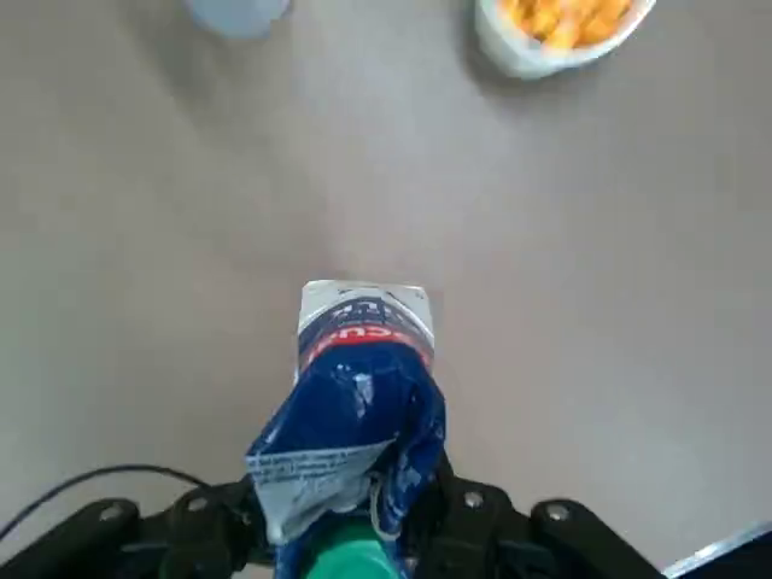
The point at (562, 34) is 5.6 cm above the table.
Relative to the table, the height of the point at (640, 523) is 0.0 cm.
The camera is 38.8 cm above the table.
